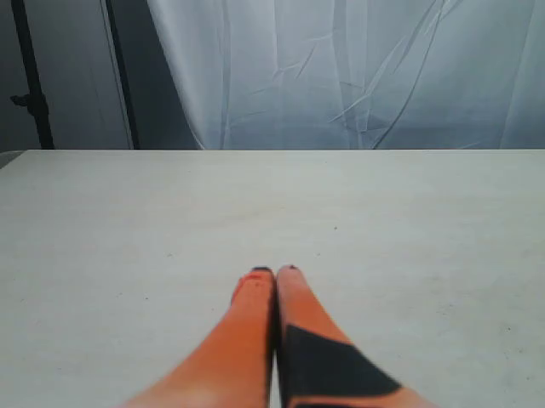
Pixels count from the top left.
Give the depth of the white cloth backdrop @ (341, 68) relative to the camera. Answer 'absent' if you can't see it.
The camera is 719 mm from the white cloth backdrop @ (341, 68).
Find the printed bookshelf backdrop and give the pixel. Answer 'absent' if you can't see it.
absent
